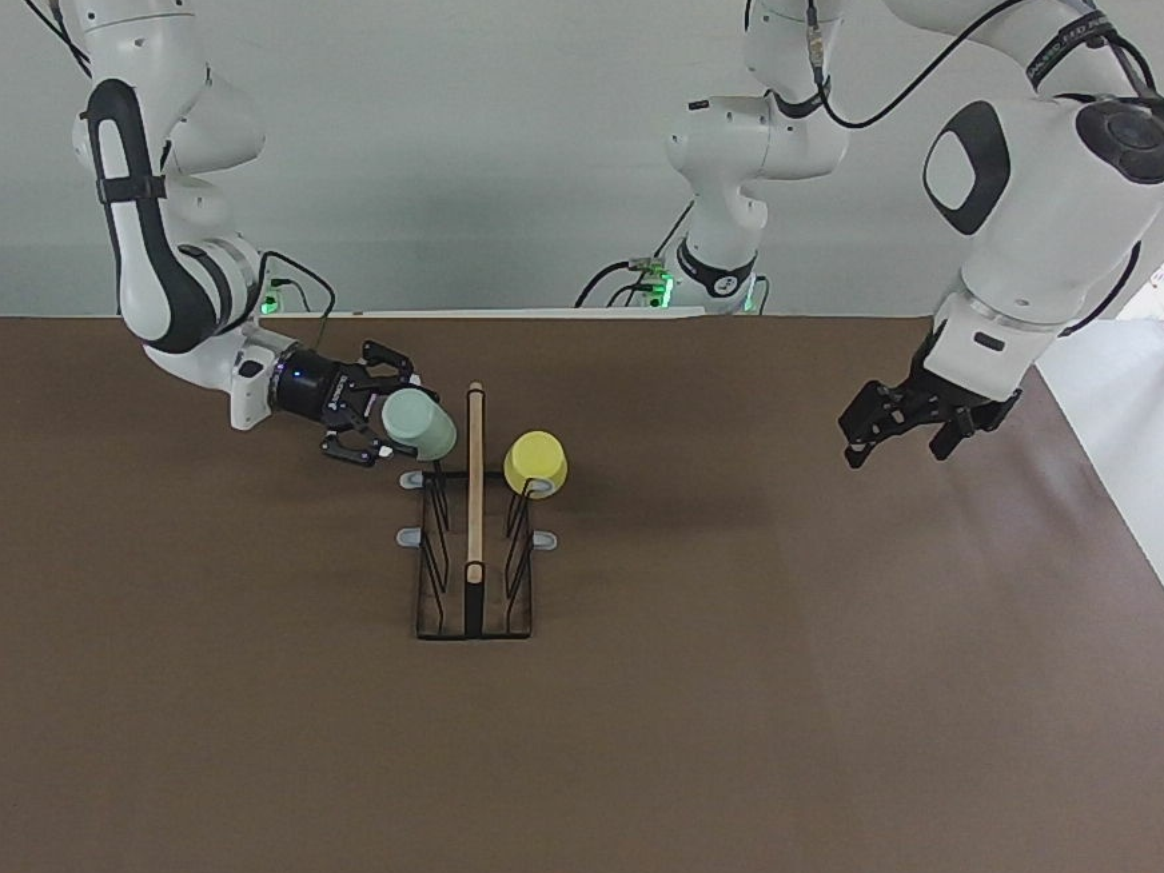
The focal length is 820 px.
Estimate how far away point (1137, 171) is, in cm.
52.3
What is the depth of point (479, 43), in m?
1.53
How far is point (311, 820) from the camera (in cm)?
82.7
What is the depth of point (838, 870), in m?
0.80
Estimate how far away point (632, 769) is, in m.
0.86
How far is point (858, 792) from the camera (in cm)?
84.9
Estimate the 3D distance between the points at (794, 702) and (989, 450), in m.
0.50
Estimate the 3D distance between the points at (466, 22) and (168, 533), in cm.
108.4
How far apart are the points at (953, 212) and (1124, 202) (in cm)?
11.7
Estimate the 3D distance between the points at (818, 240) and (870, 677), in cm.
133.9
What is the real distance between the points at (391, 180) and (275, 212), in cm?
27.1
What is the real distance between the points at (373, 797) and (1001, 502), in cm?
87.8
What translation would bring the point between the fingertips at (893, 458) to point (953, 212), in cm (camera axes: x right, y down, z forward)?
-4.3, -18.6, -17.3
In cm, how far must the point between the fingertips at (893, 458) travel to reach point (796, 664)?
26.5
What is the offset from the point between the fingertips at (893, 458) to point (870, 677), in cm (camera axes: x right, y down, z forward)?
3.4, 24.4, 11.5
